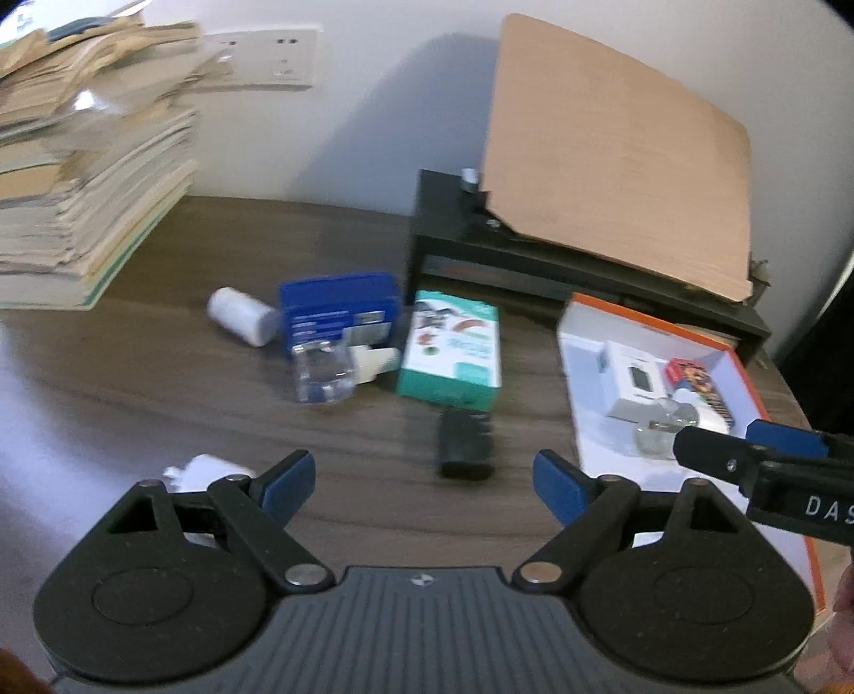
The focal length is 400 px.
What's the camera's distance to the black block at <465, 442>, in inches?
10.0 in.
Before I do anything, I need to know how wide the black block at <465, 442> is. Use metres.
The black block at <465, 442>: about 0.038 m.
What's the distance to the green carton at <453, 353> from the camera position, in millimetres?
Close to 296 mm.
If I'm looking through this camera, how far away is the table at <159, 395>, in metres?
I'd say 0.249 m.
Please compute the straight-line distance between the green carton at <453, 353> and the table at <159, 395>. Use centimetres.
About 22.6 cm.
